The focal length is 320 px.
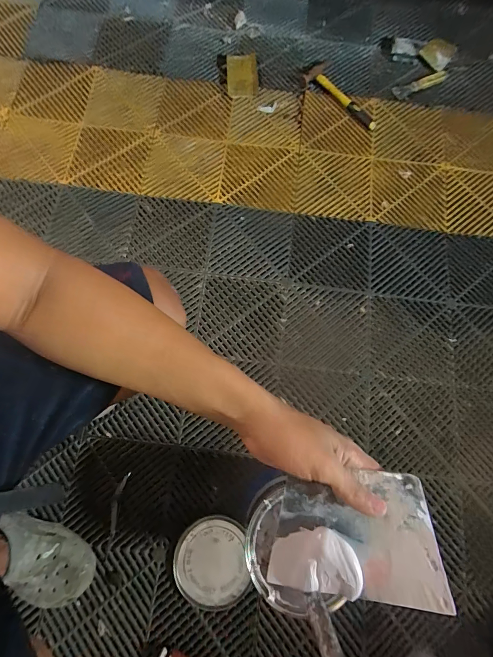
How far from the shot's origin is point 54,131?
86.9cm

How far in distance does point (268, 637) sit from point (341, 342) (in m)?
0.596

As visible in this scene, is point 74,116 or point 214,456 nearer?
point 214,456

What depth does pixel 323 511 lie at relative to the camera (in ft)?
0.957

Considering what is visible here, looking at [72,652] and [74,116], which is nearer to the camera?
[72,652]

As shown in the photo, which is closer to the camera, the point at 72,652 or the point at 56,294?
the point at 56,294

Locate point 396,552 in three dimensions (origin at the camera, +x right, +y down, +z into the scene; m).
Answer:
(0.128, 0.192, 0.274)

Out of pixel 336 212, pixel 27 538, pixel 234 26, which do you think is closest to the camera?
pixel 27 538

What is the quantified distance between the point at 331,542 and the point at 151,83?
1141mm

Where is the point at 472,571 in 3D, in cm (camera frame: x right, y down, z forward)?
(44.2, 47.5, 62.6)

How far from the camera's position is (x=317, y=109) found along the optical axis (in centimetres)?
90.8

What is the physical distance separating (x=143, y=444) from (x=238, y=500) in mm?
230

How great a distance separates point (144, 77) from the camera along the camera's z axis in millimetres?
910

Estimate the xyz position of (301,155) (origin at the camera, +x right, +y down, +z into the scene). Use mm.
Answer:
(151, -473, 875)

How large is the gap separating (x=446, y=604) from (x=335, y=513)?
10.1cm

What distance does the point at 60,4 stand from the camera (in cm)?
96.1

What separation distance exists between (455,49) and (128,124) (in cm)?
97.0

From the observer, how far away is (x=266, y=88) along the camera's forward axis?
3.037ft

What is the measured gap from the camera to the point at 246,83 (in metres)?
0.923

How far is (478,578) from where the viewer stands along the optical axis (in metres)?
0.623

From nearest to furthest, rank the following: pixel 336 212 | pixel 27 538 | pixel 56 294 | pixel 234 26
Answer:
pixel 56 294, pixel 27 538, pixel 336 212, pixel 234 26

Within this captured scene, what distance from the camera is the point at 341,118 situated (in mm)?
894

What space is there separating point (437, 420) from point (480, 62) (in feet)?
3.368
